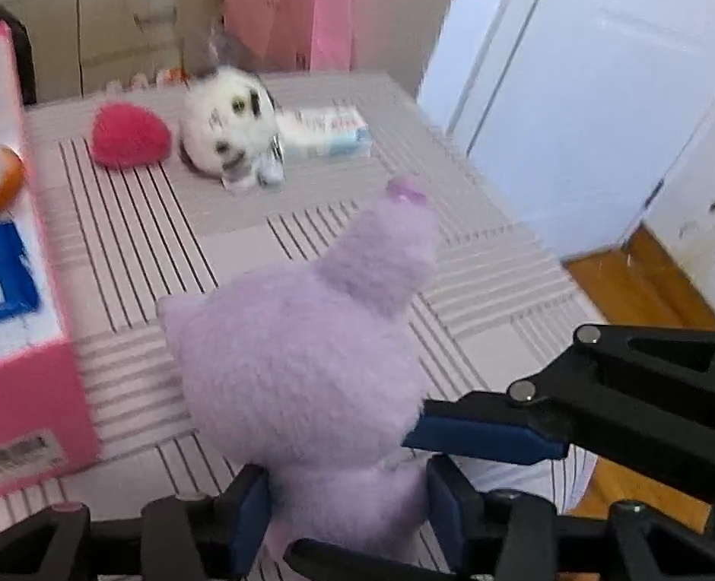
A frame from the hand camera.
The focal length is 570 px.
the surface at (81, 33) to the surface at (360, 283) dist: 1165 millimetres
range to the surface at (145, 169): 404 millimetres
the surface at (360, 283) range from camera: 148 millimetres
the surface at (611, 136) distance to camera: 1115 millimetres
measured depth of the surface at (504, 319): 397 millimetres
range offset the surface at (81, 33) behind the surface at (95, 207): 636 millimetres
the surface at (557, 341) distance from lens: 399 millimetres
